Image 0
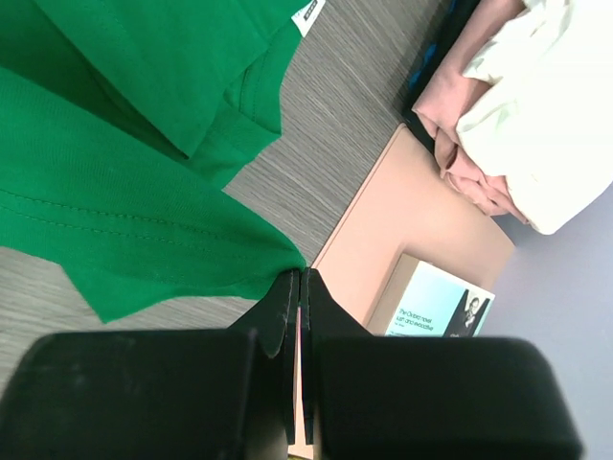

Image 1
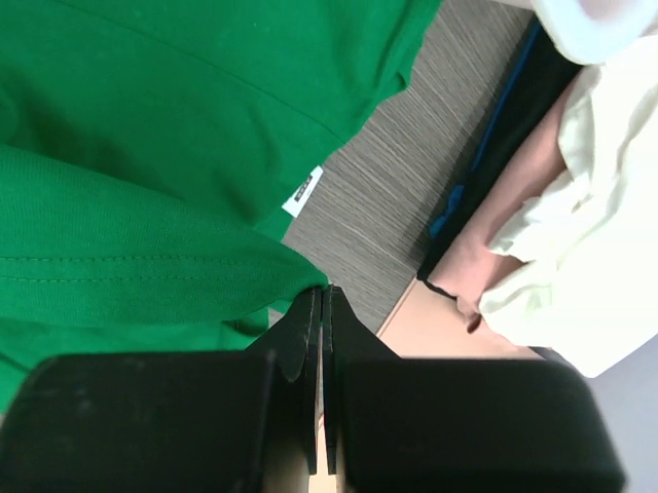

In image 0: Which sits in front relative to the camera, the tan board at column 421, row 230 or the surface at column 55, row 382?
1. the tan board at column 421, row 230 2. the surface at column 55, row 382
2.
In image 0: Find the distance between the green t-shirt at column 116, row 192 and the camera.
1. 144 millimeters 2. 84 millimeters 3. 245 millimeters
1.
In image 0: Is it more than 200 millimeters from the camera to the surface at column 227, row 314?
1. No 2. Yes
2.
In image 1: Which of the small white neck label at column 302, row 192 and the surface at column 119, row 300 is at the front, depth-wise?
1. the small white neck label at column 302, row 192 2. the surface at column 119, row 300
2.
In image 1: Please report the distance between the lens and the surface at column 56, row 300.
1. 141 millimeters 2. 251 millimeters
1.
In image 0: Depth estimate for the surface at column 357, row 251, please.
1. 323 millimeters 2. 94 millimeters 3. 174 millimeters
1.
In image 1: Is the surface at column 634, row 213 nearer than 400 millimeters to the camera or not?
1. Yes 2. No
1.
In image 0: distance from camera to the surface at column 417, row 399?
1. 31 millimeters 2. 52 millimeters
1.
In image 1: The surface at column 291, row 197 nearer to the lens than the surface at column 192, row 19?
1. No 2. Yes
1.
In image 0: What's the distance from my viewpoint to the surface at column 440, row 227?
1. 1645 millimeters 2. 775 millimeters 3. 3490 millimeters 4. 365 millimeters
4.
